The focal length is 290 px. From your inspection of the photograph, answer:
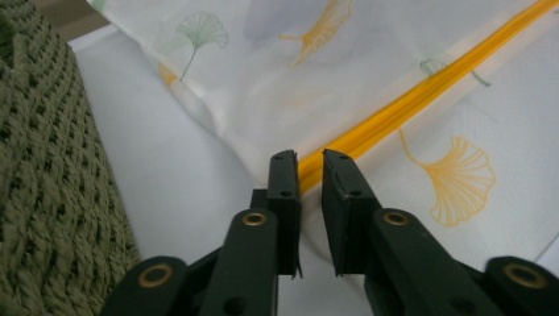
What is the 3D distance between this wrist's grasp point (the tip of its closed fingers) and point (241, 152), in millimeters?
75

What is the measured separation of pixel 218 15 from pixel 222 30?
0.057 feet

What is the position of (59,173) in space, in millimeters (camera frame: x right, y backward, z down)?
(-104, -134, 7)

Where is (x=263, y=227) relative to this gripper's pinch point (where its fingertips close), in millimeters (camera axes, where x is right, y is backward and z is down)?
(-14, 45, 9)

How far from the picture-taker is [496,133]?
163mm

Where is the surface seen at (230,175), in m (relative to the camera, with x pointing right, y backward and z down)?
(-0.032, -0.181, 0.011)

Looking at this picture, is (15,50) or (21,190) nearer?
(21,190)

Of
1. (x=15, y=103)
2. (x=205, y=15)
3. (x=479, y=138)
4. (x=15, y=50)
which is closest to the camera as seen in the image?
(x=15, y=103)

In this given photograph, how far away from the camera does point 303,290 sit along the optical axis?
13.0 cm

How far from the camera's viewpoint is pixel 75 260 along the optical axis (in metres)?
0.107

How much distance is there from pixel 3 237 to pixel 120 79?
0.797 ft

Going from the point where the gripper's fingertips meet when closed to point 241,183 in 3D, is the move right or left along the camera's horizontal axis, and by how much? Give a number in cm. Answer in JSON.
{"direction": "left", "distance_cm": 3.3}

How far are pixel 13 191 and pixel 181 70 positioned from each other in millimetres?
170

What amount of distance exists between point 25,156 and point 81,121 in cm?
10.4

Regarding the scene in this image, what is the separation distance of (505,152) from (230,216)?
15.7cm

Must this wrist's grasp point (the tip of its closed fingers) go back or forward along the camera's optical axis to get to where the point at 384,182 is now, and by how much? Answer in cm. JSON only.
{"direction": "forward", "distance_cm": 4.0}

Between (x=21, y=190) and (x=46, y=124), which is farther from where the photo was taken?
(x=46, y=124)

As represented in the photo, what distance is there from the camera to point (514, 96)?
0.582 feet

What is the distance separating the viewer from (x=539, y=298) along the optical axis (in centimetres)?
5.0

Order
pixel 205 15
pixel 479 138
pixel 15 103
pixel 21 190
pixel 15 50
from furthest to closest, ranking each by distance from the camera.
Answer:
pixel 205 15
pixel 15 50
pixel 479 138
pixel 15 103
pixel 21 190

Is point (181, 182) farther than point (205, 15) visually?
No

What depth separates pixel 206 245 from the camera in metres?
0.155

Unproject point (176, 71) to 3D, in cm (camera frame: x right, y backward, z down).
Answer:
(-9.0, -24.5, -7.5)

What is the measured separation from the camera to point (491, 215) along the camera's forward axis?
13.6 centimetres

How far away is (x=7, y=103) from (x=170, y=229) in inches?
3.84

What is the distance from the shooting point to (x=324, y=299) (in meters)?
0.126

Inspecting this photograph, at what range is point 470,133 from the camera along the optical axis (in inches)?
6.56
